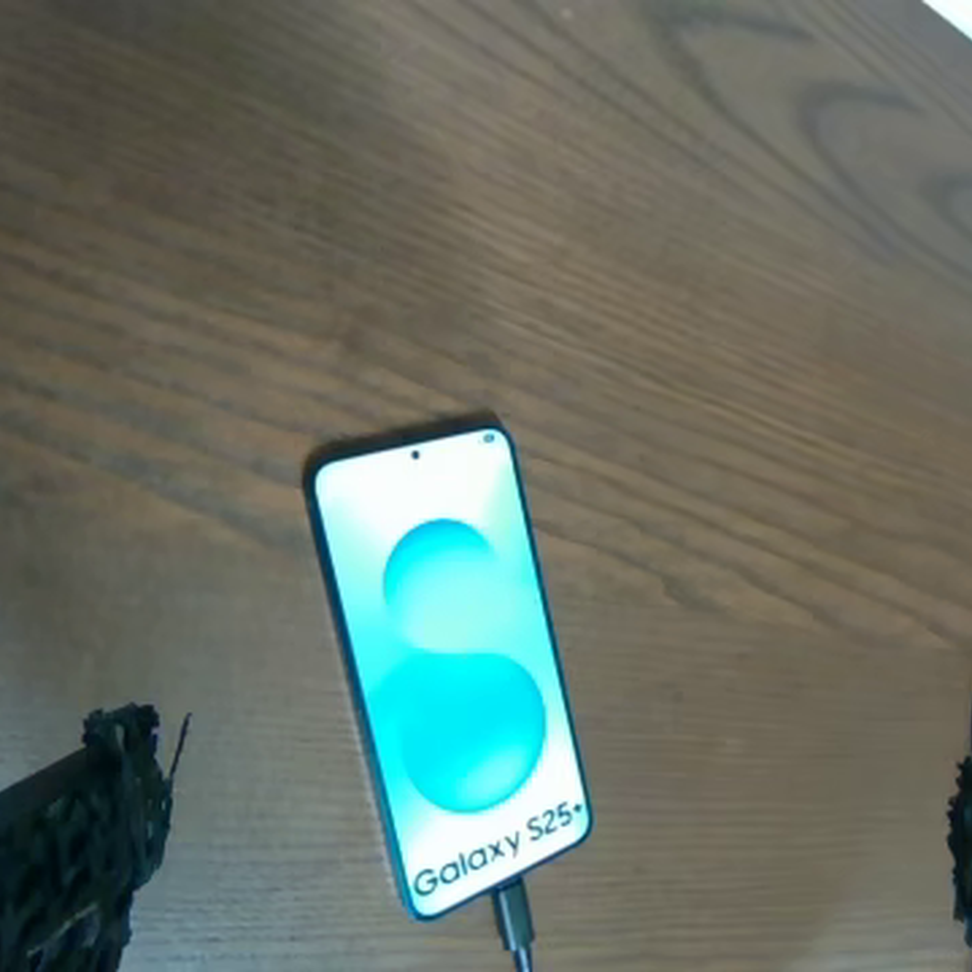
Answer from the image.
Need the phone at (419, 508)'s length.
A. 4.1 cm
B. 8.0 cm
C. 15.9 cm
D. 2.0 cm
C. 15.9 cm
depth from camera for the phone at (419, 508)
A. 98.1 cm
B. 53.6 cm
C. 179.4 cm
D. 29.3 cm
D. 29.3 cm
